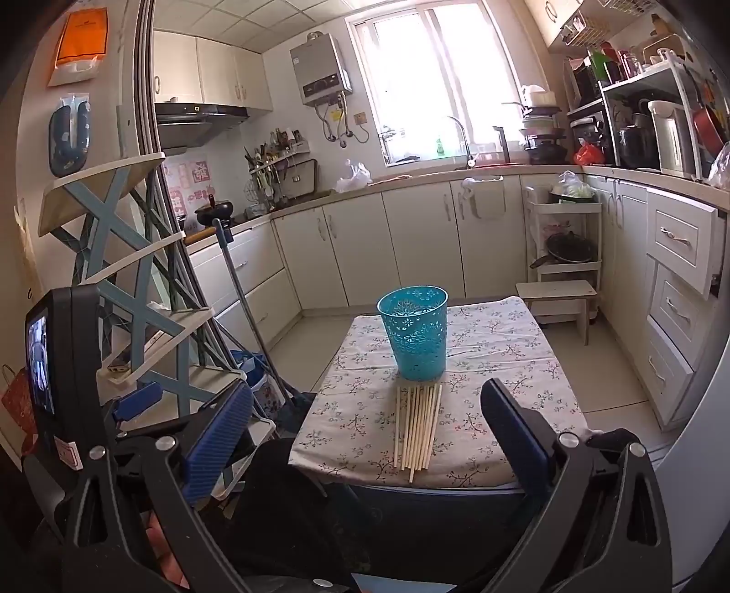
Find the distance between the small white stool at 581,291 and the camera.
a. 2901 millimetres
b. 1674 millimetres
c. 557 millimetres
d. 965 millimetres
d. 965 millimetres
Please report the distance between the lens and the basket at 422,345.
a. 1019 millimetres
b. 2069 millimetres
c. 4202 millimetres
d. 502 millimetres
d. 502 millimetres
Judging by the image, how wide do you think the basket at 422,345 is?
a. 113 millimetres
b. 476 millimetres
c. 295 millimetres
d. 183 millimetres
a. 113 millimetres
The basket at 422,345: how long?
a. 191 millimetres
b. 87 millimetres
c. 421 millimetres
a. 191 millimetres
